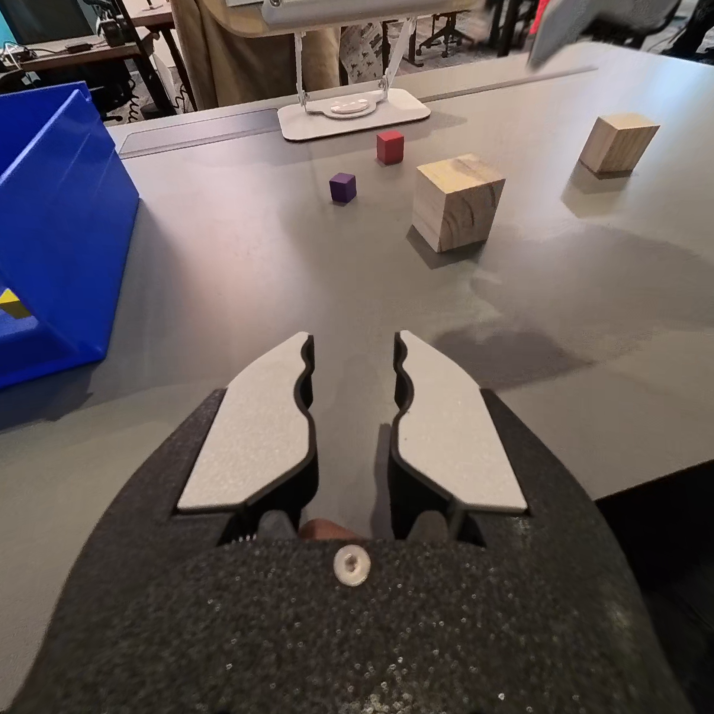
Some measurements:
> For this image, is the camera closer to the point at 264,167 or not, when compared with the point at 649,298? Yes or no?
No.
> Given the point at 44,101 and the point at 275,290, return the one closer to the camera. Reply in plain English.
The point at 275,290.
> Note to self: check how much farther the point at 679,391 is from the camera than the point at 0,257. In inches, please. Reply in plain English.
It's 0.9 inches deeper.
> Please verify whether the lens is less than 12 inches from the point at 26,418. Yes or no?
Yes.
> Tell me how far it is between the point at 44,101 and the point at 275,290. In inches, please. Reply in plain English.
Approximately 12.0 inches.
> Could you tell me how far apart the point at 649,298 and the point at 264,167 really are? In inches, please. Reply in plain English.
16.7 inches
> Length of the straight line joining the point at 679,391 and the point at 26,418? In inches, please. Reply in plain English.
Looks like 15.5 inches.
